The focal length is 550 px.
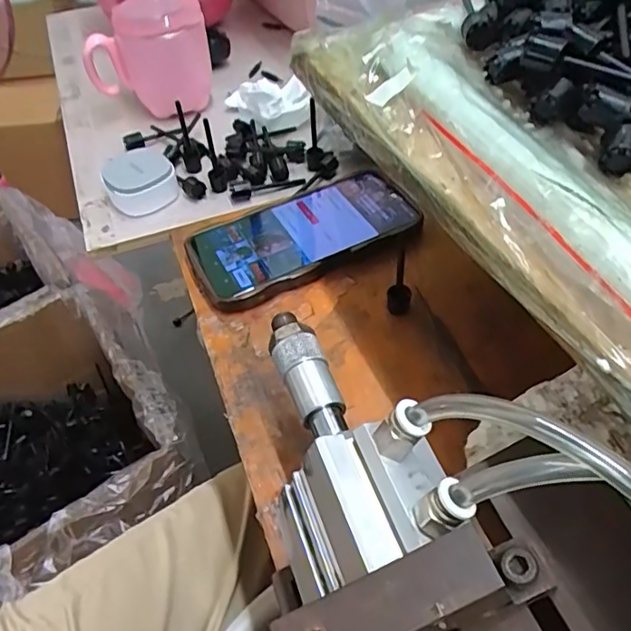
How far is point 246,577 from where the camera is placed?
425mm

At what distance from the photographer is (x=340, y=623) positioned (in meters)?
0.166

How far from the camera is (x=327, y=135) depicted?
0.481 meters

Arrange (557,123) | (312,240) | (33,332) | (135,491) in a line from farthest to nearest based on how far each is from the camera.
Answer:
(33,332)
(135,491)
(312,240)
(557,123)

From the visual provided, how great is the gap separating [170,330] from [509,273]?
1159 millimetres

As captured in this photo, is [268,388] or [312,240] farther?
[312,240]

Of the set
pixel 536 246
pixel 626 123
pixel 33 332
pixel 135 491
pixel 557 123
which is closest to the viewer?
pixel 536 246

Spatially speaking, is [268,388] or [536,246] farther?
[268,388]

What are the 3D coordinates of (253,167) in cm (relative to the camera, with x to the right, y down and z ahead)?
(-5.2, -12.3, 46.0)

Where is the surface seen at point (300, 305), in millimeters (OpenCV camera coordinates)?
(-10, -7, 372)

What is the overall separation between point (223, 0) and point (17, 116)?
83.9cm

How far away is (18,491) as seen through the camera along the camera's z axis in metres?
0.702

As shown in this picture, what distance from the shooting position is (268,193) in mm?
454

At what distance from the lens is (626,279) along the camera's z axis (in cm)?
17.4

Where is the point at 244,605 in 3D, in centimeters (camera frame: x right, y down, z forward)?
(-5.4, 22.0, 42.0)

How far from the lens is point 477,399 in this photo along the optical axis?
0.185 meters

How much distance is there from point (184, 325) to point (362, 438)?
44.15 inches

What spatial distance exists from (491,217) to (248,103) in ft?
1.163

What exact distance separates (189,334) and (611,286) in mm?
1177

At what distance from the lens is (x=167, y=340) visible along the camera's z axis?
129.1 centimetres

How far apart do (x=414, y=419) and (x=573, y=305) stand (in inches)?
2.58

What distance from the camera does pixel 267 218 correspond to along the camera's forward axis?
1.363 feet

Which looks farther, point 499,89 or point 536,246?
point 499,89
